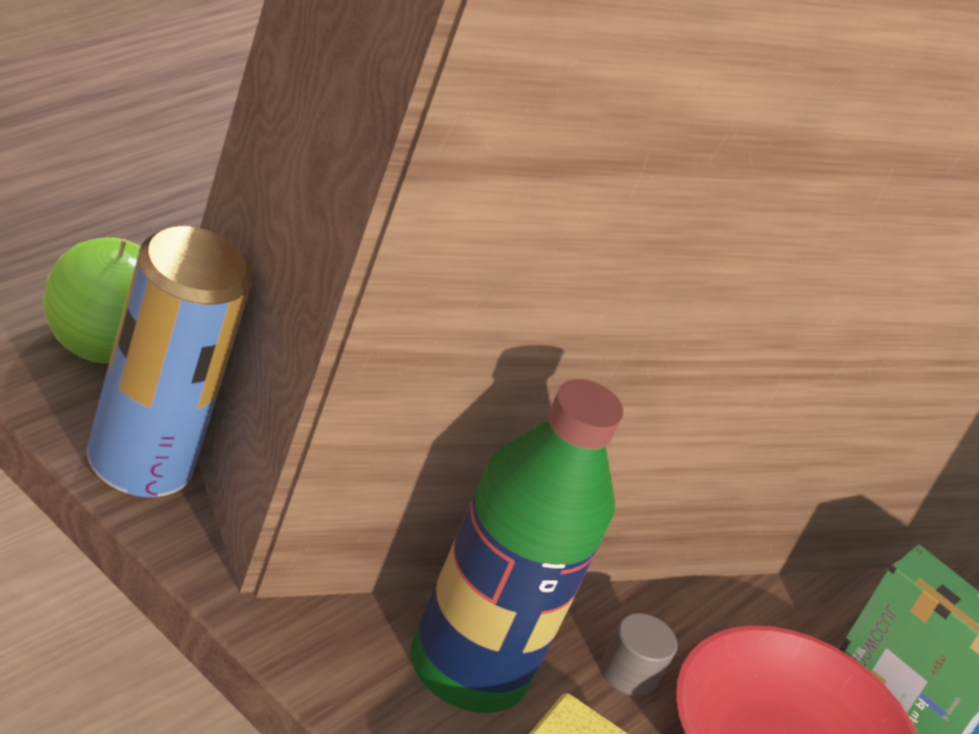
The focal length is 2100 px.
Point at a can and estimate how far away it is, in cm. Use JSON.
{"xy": [168, 360], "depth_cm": 96.1}
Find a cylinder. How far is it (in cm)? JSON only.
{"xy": [639, 655], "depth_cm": 100.8}
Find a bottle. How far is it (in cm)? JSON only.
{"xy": [520, 554], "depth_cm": 92.1}
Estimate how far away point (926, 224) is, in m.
0.97
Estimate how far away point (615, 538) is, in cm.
105.7
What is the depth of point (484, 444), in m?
0.97
